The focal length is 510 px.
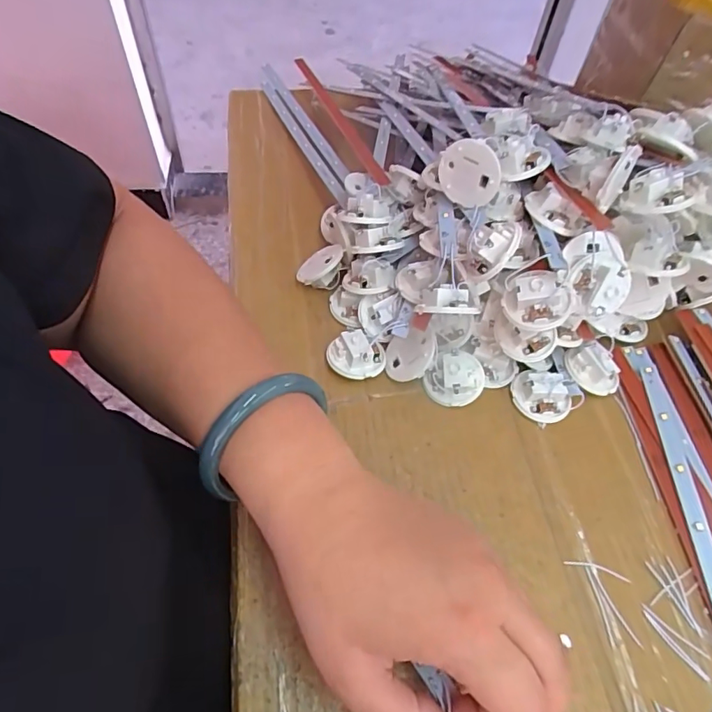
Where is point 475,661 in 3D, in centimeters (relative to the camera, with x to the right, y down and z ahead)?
(4.1, 10.6, 17.7)

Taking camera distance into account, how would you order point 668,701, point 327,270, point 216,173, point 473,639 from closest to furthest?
point 473,639 < point 668,701 < point 327,270 < point 216,173

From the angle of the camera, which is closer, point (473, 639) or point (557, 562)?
point (473, 639)

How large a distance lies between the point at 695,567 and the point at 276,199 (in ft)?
1.251

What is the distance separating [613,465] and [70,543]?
0.303 meters

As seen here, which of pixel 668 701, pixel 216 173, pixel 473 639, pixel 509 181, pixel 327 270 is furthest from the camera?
pixel 216 173

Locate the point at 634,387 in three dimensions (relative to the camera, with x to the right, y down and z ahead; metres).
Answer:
(0.183, 0.021, 0.335)

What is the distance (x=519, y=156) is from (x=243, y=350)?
200 millimetres

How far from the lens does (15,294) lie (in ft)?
0.589

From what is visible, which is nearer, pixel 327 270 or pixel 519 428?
pixel 519 428

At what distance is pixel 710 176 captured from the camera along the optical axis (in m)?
0.287

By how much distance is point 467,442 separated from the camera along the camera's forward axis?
31.2 cm

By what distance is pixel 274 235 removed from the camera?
16.08 inches

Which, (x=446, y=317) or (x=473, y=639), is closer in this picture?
(x=473, y=639)

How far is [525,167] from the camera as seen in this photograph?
0.308m

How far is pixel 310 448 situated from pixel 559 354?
20.3 cm

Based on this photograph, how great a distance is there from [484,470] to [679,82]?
12.77 inches

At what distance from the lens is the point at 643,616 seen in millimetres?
263

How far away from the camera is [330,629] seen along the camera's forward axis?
19.0 cm

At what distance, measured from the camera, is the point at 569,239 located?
0.971 ft

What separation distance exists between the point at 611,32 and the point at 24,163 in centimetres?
45.6

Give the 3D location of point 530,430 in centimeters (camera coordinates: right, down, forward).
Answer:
(10.9, 4.7, 32.0)

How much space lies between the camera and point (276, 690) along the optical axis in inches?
9.29
